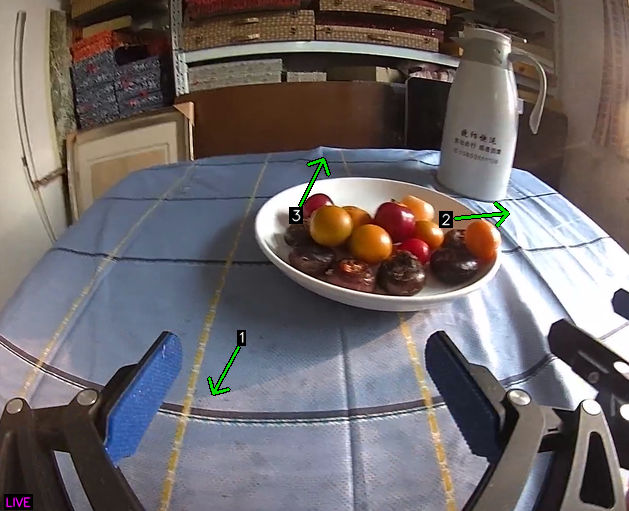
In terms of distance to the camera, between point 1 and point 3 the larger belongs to point 3.
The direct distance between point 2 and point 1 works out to 47.8 centimetres.
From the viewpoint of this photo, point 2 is 41.2 centimetres away.
